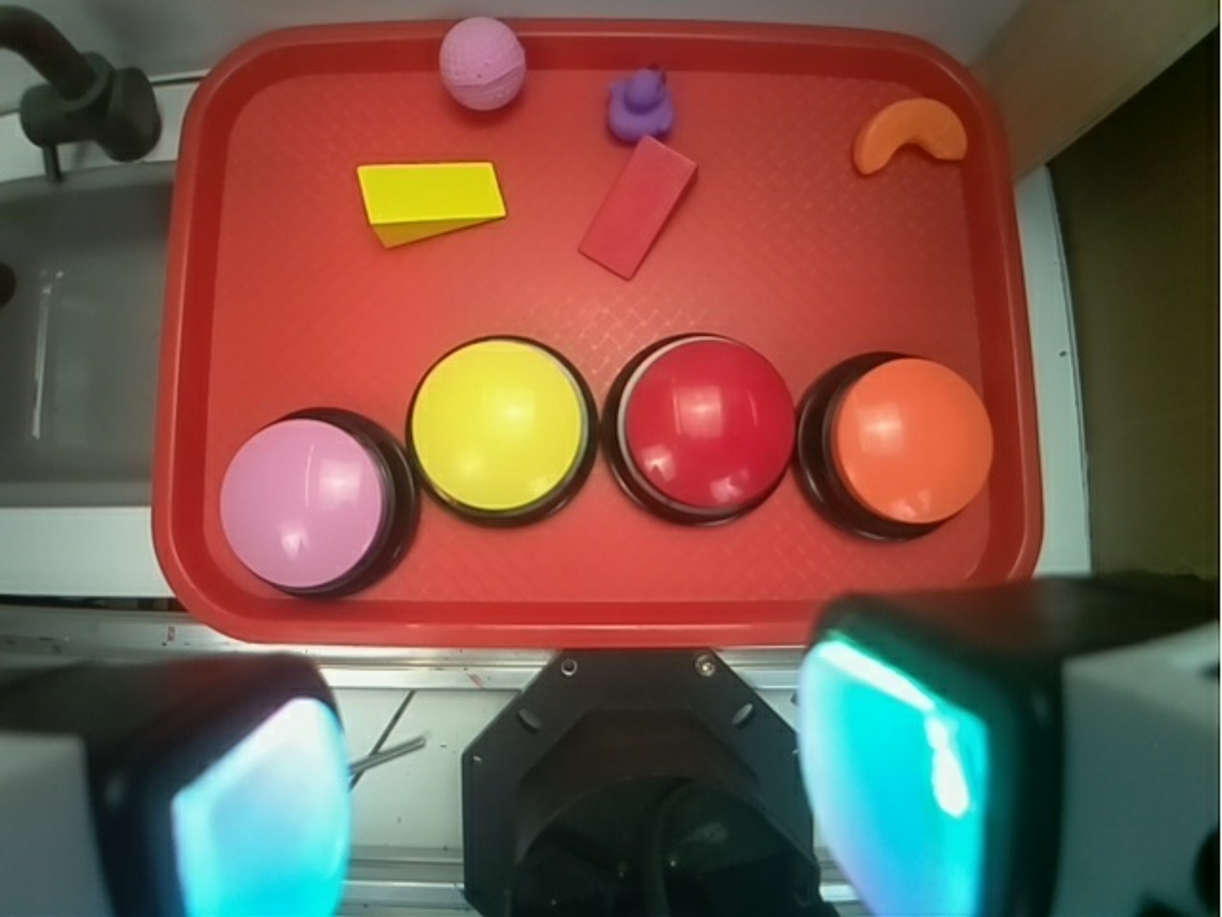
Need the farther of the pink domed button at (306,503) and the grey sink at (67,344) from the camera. The grey sink, by depth.
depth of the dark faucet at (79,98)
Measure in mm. Looks like 278 mm.
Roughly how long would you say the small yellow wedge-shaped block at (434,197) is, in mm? That's around 65 mm.
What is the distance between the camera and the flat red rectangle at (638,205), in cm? Its depth is about 29.2 cm.
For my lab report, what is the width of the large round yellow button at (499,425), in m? It's about 0.079 m across.
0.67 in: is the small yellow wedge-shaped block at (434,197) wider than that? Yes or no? Yes
